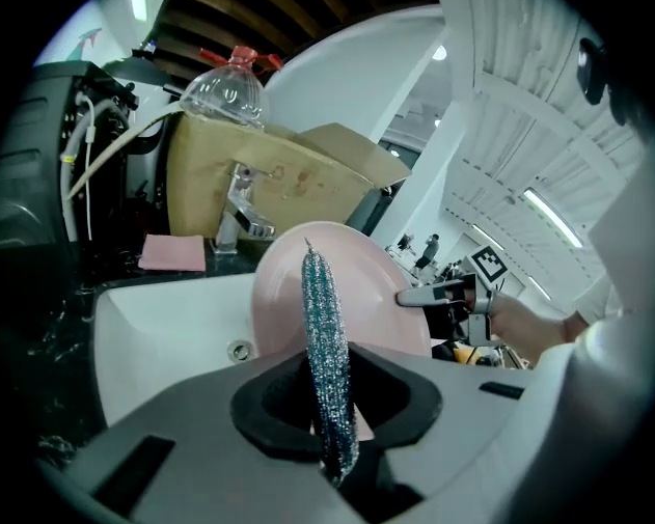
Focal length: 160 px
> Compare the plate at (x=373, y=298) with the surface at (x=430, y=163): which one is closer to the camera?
It looks like the plate at (x=373, y=298) is nearer.
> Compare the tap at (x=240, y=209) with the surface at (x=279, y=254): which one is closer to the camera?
It looks like the surface at (x=279, y=254) is nearer.
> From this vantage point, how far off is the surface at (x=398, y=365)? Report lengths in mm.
That's 63 millimetres.
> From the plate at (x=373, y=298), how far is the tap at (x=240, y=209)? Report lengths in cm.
Approximately 24.1 centimetres.
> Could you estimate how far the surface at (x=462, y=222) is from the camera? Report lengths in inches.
Approximately 148.4 inches.
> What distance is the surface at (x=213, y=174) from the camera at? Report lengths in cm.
Looks like 22.0 centimetres.
